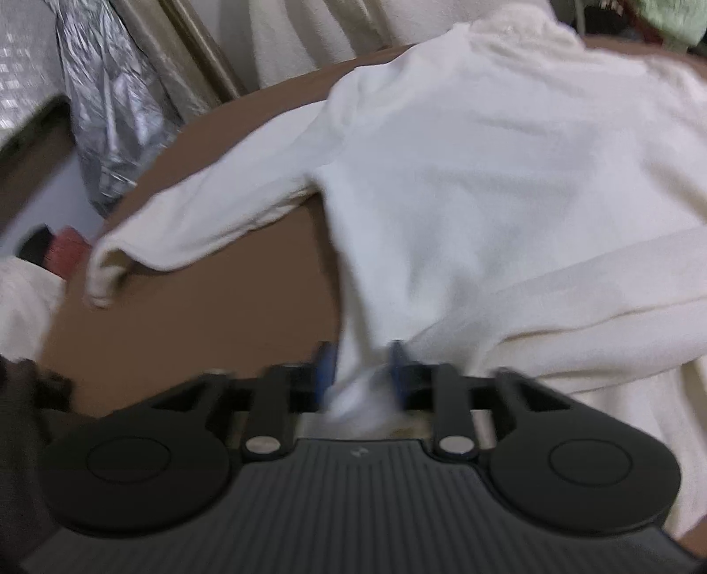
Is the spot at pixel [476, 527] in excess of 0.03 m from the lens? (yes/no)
yes

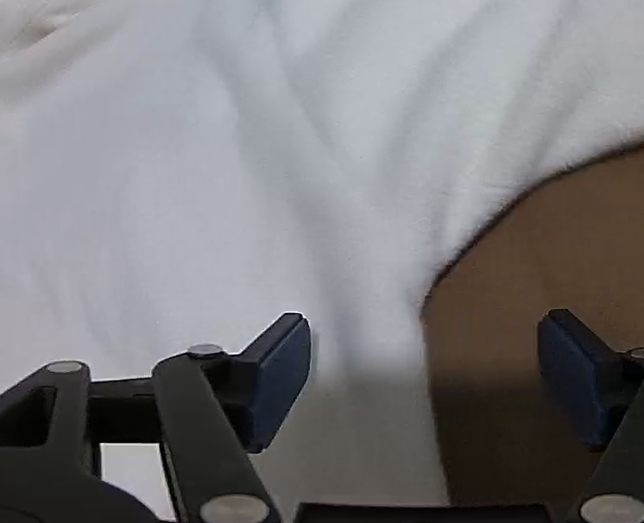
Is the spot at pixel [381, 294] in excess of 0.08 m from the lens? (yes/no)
yes

